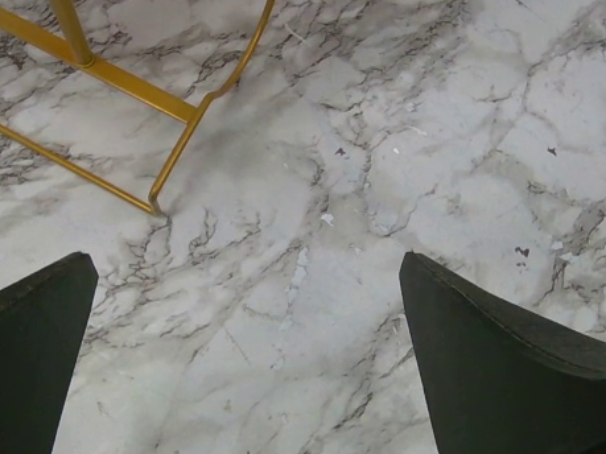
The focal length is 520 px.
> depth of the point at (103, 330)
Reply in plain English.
As far as I can tell, the point at (103, 330) is 299 mm from the camera.
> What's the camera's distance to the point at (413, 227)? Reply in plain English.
The range from the camera to the point at (413, 227) is 344 mm.
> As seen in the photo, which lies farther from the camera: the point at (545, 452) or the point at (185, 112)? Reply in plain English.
Comparing the point at (185, 112) and the point at (545, 452), the more distant object is the point at (185, 112).
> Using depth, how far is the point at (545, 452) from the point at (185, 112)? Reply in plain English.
The straight-line distance between the point at (545, 452) and the point at (185, 112) is 254 mm.
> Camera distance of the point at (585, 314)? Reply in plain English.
The camera depth at the point at (585, 314) is 351 mm.
